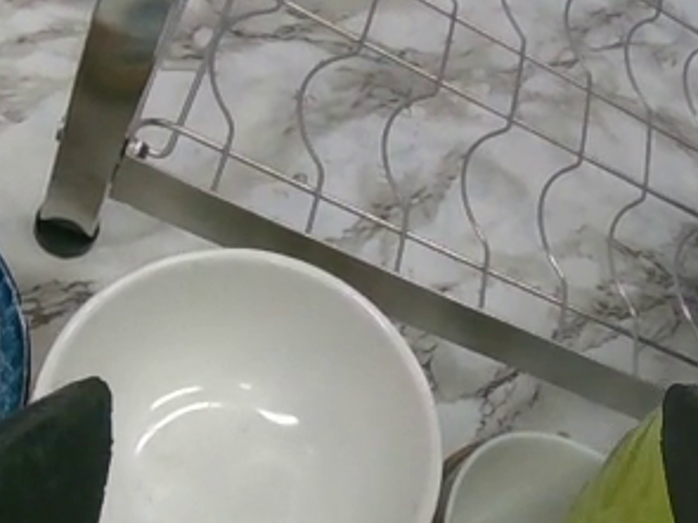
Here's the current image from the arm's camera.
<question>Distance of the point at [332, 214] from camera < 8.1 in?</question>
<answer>no</answer>
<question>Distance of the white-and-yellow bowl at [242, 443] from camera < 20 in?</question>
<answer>yes</answer>
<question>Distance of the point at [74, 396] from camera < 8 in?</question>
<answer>yes</answer>
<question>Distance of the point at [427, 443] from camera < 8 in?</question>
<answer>no</answer>
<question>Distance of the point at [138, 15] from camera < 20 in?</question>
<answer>yes</answer>
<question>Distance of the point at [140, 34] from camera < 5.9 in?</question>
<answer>no</answer>
